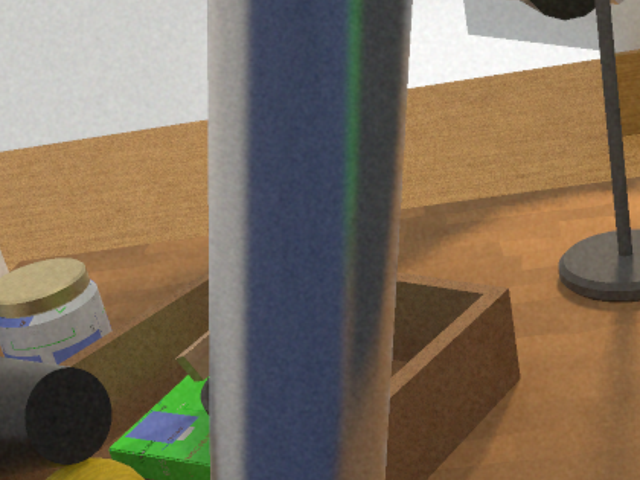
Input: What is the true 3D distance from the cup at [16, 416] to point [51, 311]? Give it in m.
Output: 0.196m
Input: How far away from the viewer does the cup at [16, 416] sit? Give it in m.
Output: 0.546m
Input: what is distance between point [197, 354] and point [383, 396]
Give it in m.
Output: 0.420m
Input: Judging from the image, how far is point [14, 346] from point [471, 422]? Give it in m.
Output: 0.349m
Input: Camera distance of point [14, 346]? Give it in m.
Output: 0.741m
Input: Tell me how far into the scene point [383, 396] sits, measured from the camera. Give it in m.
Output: 0.269m
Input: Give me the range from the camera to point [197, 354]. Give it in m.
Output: 0.675m
